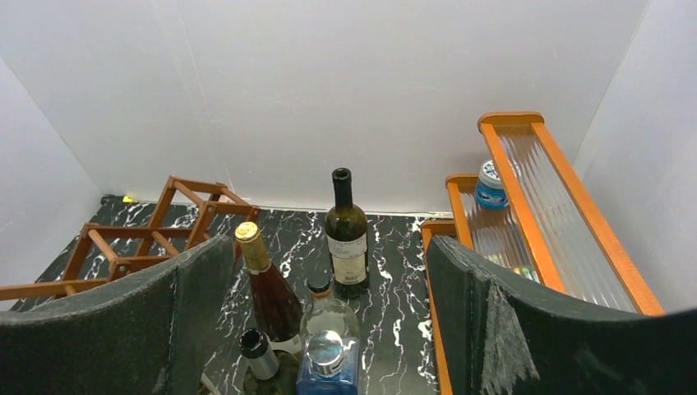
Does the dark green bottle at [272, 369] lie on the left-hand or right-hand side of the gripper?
left
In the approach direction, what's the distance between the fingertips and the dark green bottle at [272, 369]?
Around 2.7 centimeters to go.
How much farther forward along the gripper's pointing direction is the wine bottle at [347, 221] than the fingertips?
Still 27.0 centimeters.
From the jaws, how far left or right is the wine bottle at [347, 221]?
Probably 0.8 centimeters right.
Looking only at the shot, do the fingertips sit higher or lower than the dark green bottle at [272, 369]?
In the shot, the fingertips appear higher than the dark green bottle at [272, 369].
